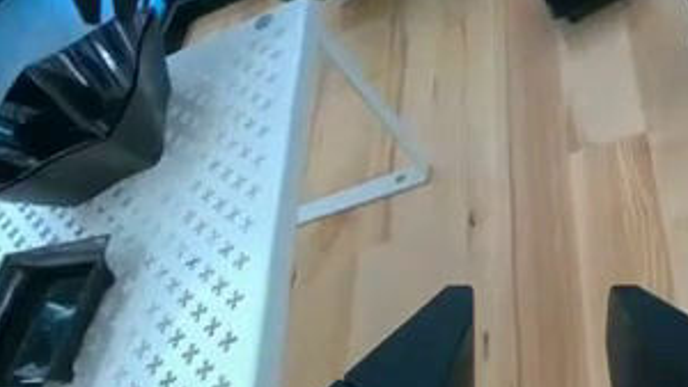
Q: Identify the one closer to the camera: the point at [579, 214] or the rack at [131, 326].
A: the rack at [131, 326]
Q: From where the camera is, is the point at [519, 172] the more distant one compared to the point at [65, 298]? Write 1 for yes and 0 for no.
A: 1
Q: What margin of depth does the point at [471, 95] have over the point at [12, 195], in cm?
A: 12.9 cm
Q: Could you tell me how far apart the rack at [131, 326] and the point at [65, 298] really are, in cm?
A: 3.8 cm
